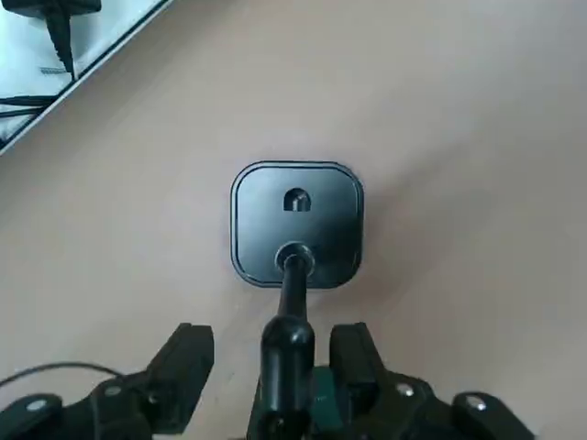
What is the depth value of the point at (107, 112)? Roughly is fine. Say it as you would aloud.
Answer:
Three hundred forty-seven millimetres
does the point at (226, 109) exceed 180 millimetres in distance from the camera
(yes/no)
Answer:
Yes
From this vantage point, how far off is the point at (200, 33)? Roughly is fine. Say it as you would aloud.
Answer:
Three hundred thirty-nine millimetres
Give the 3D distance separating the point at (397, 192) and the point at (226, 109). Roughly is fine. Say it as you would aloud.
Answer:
One hundred eighty-six millimetres
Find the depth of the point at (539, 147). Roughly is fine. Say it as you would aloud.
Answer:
Three hundred forty-one millimetres
